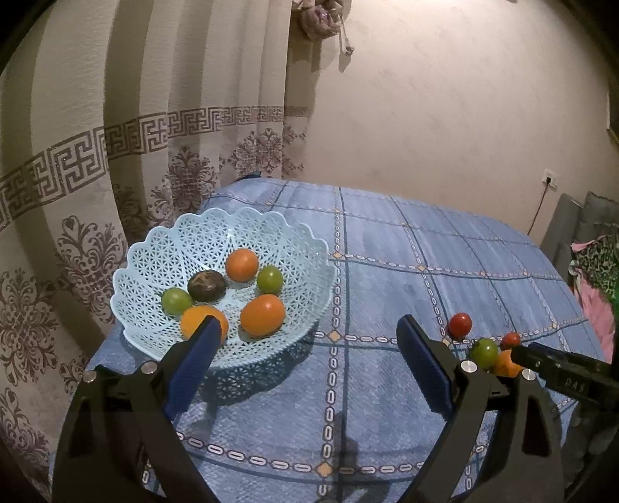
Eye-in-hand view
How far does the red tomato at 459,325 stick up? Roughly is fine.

I'd say 23 millimeters.

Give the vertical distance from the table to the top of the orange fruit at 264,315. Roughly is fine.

Its top is 34 millimeters up.

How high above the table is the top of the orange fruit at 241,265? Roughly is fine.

It reaches 33 millimeters.

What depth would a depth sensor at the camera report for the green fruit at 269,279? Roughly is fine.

The depth is 241 millimeters.

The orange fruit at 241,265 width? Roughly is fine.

36 millimeters

